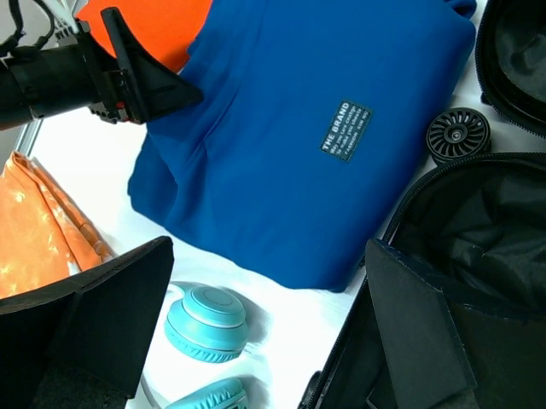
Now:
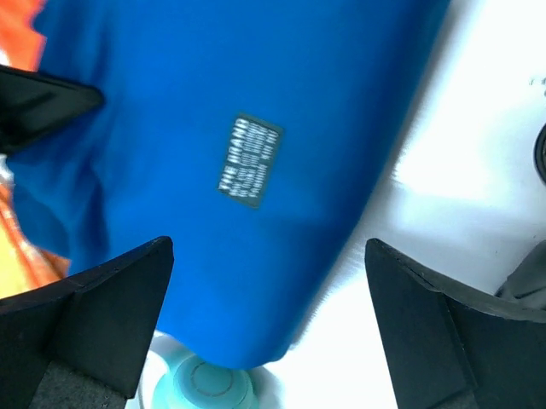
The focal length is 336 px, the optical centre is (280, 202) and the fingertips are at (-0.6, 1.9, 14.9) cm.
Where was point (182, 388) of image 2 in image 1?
[196, 298]
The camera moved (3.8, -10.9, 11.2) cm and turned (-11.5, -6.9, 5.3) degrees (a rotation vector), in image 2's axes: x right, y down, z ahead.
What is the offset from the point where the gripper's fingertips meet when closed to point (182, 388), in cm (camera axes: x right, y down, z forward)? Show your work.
In image 1: (196, 298)
Lens distortion: small
Corrected for the turn = (196, 298) rotated by (11.5, 6.9, -5.3) degrees = (246, 232)
Shift in y = 232 - 388 = -156 px
Pixels from centre = 232 - 202 = 30 px
Depth = (focal length * move down - pixels from centre * move ahead) / shift = (336 * (-10.9) - 30 * 11.2) / (-156) = (-3662.4 - 336) / (-156) = -3998.4 / (-156) = 25.6 cm
Right of the camera ≈ -7.6 cm
Down from the camera ≈ 14.4 cm
Offset = (right, down, depth) - fingertips = (-7.6, 14.4, 25.6) - (-0.6, 1.9, 14.9) = (-7.0, 12.5, 10.7) cm
Between the fingers? no
